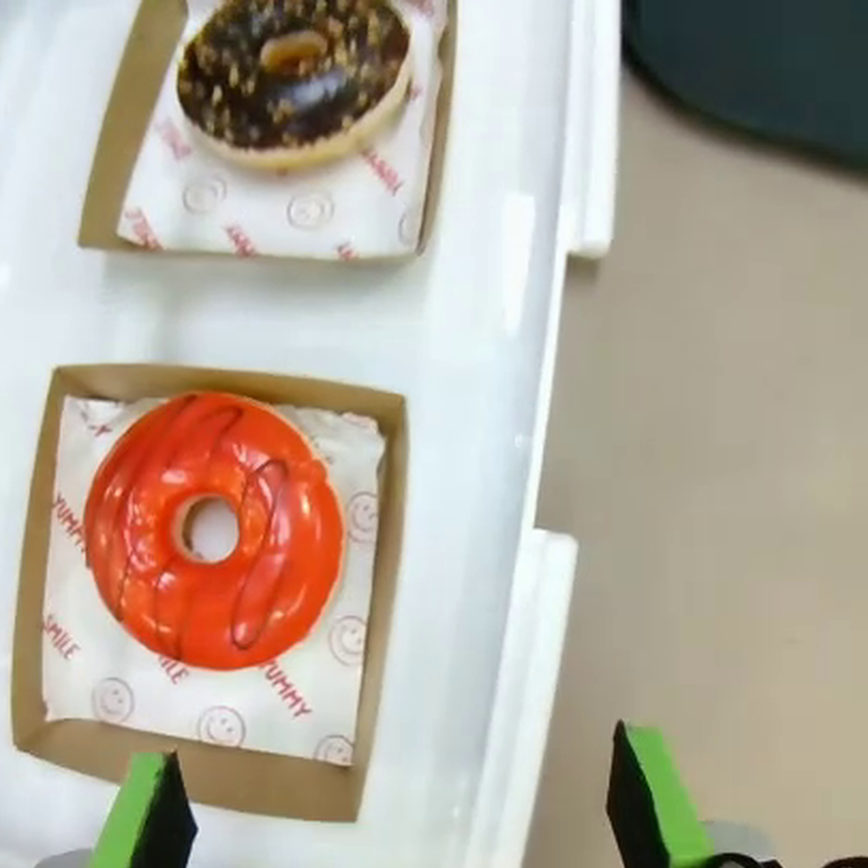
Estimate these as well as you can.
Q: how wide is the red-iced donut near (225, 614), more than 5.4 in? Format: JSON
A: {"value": false}
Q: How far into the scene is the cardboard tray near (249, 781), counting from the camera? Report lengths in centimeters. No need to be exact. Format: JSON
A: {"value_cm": 26}
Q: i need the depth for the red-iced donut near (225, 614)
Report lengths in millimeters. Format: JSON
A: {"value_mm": 246}
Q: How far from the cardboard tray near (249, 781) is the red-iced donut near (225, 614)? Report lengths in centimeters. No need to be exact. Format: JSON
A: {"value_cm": 6}
